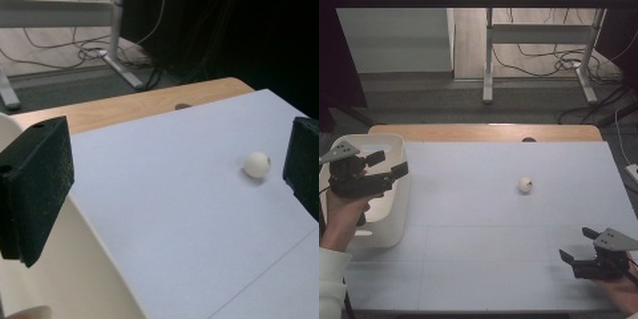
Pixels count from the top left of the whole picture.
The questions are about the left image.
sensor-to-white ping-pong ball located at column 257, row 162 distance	426 millimeters.
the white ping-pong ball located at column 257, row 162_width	38 millimeters.
